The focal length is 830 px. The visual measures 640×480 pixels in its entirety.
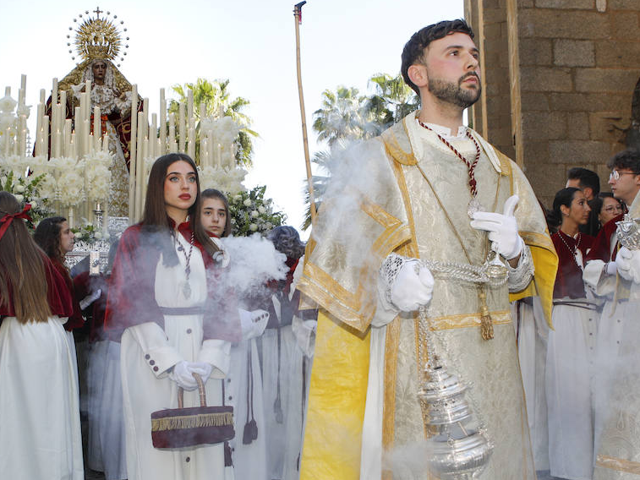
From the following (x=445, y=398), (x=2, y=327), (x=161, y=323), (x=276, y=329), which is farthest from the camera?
(x=276, y=329)

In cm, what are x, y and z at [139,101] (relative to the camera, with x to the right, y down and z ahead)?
(-171, -131, 787)

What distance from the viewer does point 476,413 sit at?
2532 millimetres

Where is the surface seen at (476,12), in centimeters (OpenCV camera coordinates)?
(223, -327, 1231)

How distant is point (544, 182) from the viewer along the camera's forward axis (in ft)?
29.8

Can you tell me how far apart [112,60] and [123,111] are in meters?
0.69

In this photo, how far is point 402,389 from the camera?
2.62 m

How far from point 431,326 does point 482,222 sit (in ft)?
1.16

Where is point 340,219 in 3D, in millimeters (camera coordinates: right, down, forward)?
(66, -68, 2782)

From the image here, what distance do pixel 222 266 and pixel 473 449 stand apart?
6.04 ft

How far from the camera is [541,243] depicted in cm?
292

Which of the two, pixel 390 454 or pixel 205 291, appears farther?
pixel 205 291

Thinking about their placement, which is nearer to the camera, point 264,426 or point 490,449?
point 490,449

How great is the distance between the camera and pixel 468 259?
2706 mm

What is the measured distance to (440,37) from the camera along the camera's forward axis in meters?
2.84

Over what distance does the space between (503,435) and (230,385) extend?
245 centimetres

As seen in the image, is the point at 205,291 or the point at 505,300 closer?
the point at 505,300

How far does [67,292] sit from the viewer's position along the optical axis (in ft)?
15.5

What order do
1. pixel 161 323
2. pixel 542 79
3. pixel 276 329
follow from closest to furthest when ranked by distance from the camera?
pixel 161 323 → pixel 276 329 → pixel 542 79

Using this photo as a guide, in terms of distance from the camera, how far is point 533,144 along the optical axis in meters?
9.11

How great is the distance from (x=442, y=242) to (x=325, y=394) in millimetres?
619

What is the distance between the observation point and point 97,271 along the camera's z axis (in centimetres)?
646

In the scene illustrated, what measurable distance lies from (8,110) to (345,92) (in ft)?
14.3
